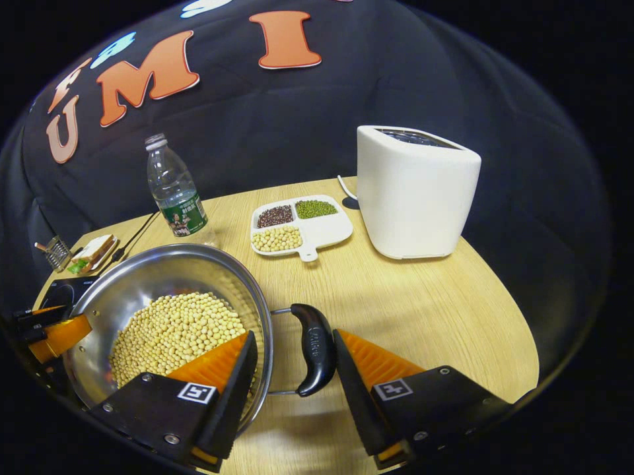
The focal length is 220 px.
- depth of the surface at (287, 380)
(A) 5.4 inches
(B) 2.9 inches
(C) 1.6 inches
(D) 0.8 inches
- A
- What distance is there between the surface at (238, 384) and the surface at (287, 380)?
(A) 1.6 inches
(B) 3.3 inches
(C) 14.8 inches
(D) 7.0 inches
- B
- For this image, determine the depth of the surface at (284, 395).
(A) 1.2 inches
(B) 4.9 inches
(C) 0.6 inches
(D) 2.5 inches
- B
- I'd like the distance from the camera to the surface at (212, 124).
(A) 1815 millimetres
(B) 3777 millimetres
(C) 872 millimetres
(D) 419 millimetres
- D
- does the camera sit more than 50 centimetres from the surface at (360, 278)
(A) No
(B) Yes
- A
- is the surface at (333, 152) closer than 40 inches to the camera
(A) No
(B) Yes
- B
